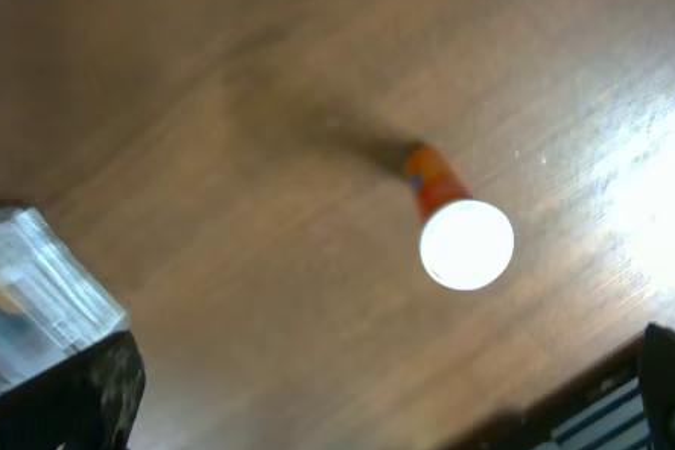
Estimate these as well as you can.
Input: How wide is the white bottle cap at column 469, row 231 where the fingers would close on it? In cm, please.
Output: 3.4cm.
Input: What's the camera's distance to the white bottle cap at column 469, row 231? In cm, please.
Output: 18.2cm.
